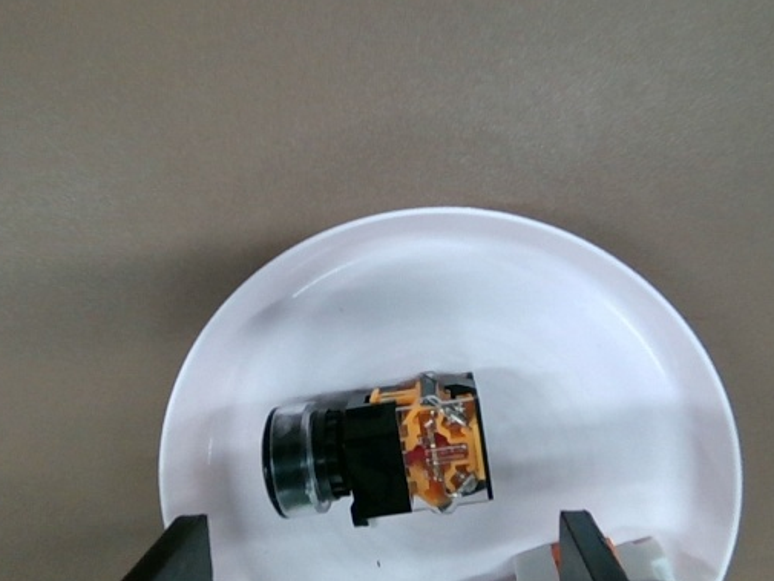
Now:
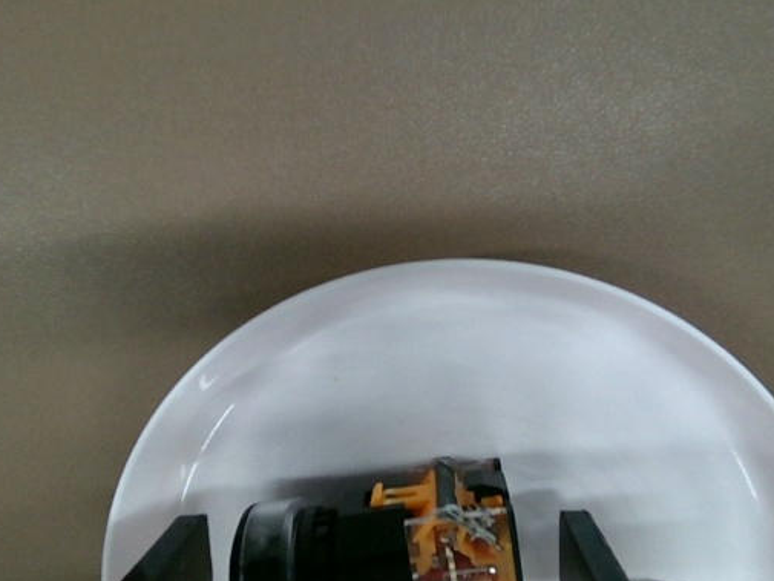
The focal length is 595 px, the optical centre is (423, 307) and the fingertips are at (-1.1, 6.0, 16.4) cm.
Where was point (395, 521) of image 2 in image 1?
[389, 412]
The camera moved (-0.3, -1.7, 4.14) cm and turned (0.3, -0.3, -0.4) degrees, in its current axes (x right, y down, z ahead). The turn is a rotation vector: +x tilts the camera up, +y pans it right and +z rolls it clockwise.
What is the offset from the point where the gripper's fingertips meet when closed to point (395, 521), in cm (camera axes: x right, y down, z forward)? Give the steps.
Match in image 1: (389, 412)
Lens distortion: small
Corrected for the turn = (389, 412) rotated by (-0.3, 0.3, 0.4) degrees = (391, 415)
Shift in y = 415 − 521 = -106 px
Pixels from centre = 415 − 307 = 108 px
Depth = (focal length × move down − pixels from centre × move ahead) ÷ shift = (595 × (-1.7) − 108 × 4.14) ÷ (-106) = (-1011.5 − 447.12) ÷ (-106) = -1458.62 ÷ (-106) = 13.8 cm
Right of the camera = (x − centre x) × depth ÷ focal length = (395 − 423) × 13.8 ÷ 595 = -0.6 cm
Down from the camera = (y − centre y) × depth ÷ focal length = (521 − 307) × 13.8 ÷ 595 = 5.0 cm
Offset = (right, down, depth) − fingertips = (-0.6, 5.0, 13.8) − (-1.1, 6.0, 16.4) = (0.5, -1.0, -2.6) cm
Between the fingers? maybe
